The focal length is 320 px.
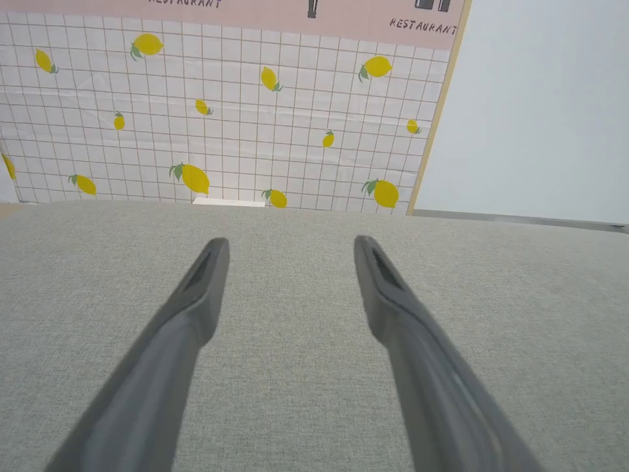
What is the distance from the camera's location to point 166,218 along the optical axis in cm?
40.6

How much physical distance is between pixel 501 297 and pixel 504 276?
48mm

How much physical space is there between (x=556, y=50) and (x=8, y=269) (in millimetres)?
1448

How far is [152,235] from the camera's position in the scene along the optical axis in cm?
36.4

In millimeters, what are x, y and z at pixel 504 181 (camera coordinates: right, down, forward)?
(705, -206, 1245)

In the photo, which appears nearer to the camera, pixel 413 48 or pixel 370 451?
pixel 370 451

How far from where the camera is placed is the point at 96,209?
41.5 cm

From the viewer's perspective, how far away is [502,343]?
0.948ft

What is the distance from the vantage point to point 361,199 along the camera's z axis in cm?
102.7

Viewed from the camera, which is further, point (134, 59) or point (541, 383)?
point (134, 59)

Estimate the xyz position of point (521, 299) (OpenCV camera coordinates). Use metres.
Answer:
(0.210, 0.065, 0.346)

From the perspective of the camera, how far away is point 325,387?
22.8 centimetres

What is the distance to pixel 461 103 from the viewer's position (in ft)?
3.551

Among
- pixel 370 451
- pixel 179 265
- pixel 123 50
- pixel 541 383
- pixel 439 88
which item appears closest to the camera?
pixel 370 451

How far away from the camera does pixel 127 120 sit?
32.68 inches

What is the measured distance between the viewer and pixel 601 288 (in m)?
0.389

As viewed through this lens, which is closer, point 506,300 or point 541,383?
point 541,383

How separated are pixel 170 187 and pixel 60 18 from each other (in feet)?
1.644

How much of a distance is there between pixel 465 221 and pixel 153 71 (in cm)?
81.4

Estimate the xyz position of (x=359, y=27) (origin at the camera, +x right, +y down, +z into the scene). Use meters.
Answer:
(0.113, -0.525, 0.789)

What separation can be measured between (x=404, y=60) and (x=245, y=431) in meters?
0.910

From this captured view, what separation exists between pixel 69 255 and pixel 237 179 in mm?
671

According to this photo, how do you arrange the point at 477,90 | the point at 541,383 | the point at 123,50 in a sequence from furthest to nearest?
the point at 477,90 → the point at 123,50 → the point at 541,383
